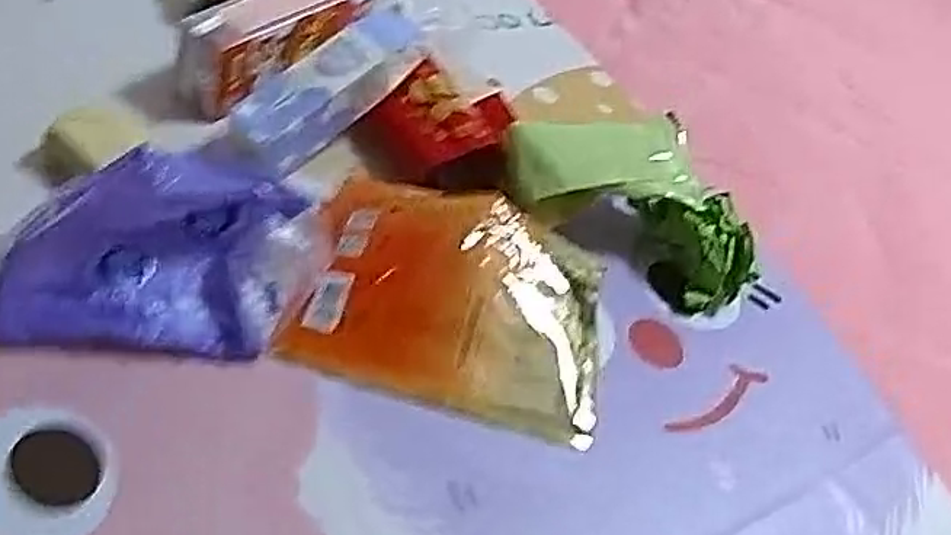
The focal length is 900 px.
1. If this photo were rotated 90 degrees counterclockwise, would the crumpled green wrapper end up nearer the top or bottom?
top
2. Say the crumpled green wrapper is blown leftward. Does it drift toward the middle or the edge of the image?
the middle
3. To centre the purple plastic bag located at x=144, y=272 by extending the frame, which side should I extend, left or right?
left
